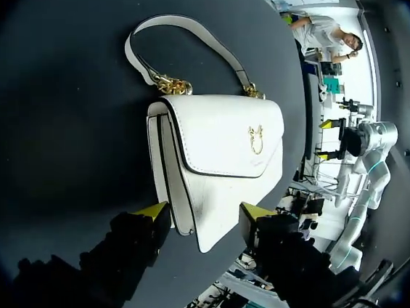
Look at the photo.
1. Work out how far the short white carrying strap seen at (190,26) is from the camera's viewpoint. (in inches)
It's 5.3 in away.
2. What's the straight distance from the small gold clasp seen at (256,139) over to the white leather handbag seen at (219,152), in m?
0.061 m
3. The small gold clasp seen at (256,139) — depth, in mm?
About 158 mm from the camera.
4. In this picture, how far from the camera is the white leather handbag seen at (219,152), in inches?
The white leather handbag seen at (219,152) sits about 4.6 in away.
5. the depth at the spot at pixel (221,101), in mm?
Somewhere near 128 mm.
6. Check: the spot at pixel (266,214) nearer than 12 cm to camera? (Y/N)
Y
